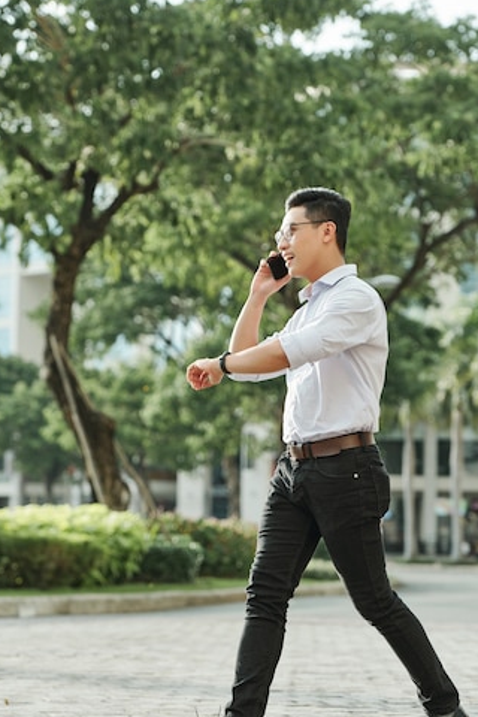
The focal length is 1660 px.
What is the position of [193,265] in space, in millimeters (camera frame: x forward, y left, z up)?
(30429, 836, 1712)

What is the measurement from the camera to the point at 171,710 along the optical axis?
755cm

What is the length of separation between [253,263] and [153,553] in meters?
8.65

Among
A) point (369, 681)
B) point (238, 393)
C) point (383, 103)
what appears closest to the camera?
point (369, 681)

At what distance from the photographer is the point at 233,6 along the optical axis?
20.8 m

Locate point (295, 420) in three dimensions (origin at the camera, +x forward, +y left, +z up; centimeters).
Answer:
(573, -19, -21)

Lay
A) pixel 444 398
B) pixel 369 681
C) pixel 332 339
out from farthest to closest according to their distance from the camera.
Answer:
pixel 444 398
pixel 369 681
pixel 332 339

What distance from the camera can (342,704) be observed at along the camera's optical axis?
798cm

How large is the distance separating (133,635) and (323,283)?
28.5 ft

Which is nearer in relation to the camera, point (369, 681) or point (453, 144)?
point (369, 681)

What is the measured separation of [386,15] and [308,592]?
9.41 m

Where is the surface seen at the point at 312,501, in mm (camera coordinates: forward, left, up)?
(5658, -253, -487)

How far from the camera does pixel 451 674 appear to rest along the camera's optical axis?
10272 mm

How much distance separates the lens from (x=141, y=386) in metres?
53.0

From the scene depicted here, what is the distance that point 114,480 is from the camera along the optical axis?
2332 cm

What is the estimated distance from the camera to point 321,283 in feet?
19.2

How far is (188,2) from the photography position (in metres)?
20.6

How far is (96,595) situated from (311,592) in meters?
7.92

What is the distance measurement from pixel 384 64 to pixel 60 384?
833cm

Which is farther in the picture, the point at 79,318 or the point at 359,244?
the point at 79,318

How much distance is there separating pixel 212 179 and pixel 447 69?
5723 mm

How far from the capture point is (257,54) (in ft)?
67.8

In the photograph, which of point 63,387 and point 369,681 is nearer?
point 369,681
